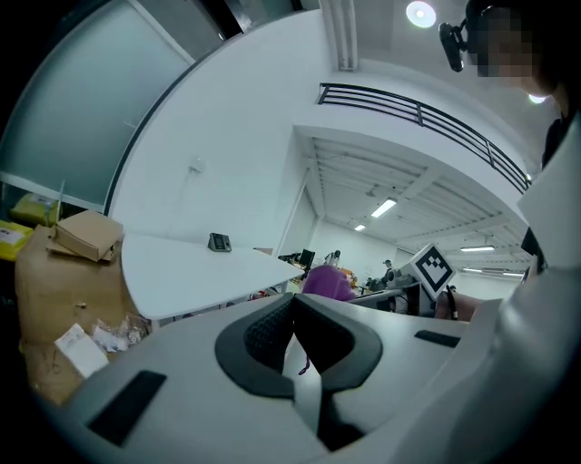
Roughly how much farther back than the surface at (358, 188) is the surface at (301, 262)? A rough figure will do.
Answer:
around 137 cm
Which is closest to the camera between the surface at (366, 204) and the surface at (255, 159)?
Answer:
the surface at (255, 159)
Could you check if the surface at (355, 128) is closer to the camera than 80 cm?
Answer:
no
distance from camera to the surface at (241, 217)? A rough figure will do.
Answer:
around 137 cm
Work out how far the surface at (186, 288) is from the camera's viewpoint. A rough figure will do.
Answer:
around 37 cm
